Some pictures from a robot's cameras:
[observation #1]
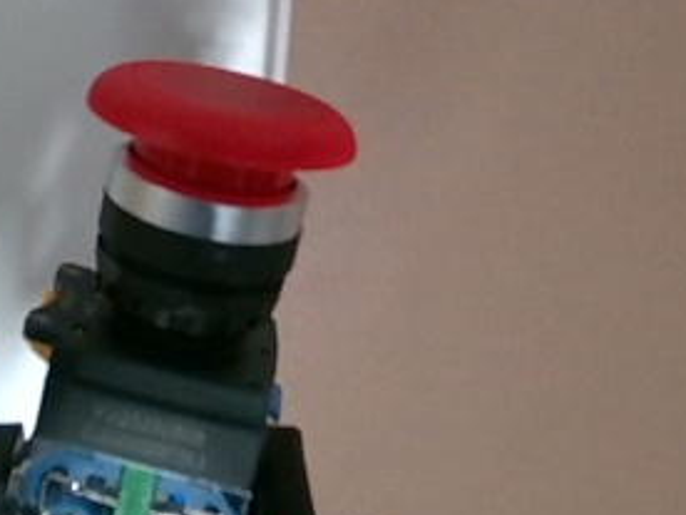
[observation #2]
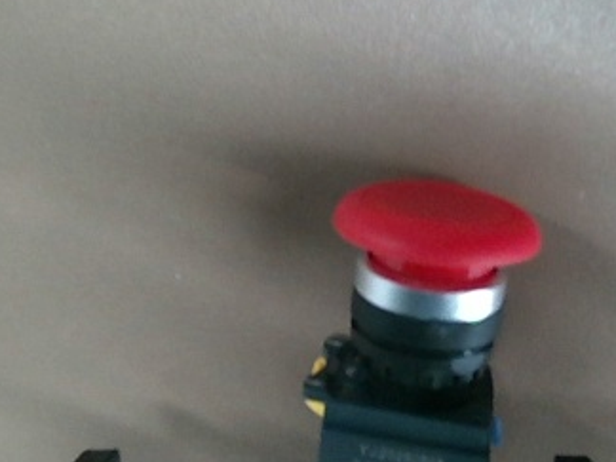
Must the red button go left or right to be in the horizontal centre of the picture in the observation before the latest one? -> Right
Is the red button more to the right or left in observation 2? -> Right
